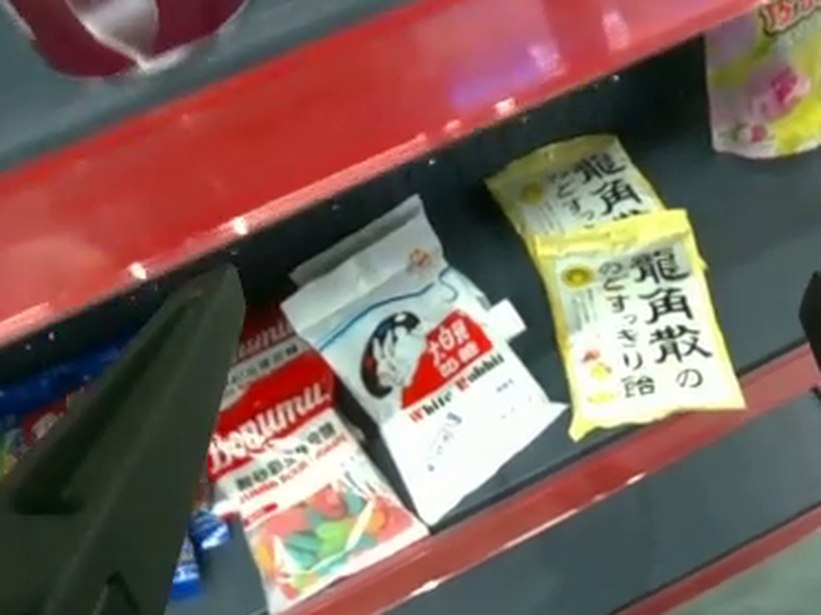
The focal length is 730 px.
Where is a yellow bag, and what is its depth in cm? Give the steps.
Pixel: (647, 366)
Endpoints: (558, 338), (710, 307)
Size in the image = sqrt((710 - 558)**2 + (338 - 307)**2) = 155 px
True size ~ 12.2 cm
Distance = focal length * true size / size in the image = 730 * 12.2 / 155 = 57.5 cm
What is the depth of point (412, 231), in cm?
61.7
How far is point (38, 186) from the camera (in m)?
0.192
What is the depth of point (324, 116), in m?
0.207
